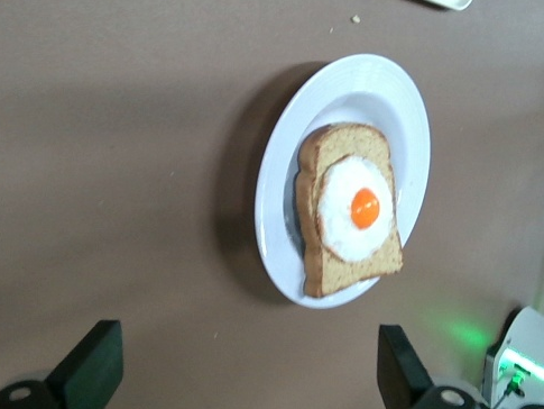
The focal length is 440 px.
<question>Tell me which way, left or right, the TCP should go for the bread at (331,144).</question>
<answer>Right</answer>
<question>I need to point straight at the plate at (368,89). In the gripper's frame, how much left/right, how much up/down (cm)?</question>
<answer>Right 8.5cm, up 12.3cm</answer>
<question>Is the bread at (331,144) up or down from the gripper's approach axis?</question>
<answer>Up</answer>
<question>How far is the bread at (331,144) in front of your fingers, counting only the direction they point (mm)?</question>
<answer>201mm</answer>
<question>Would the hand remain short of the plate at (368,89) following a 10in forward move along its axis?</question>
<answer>No</answer>
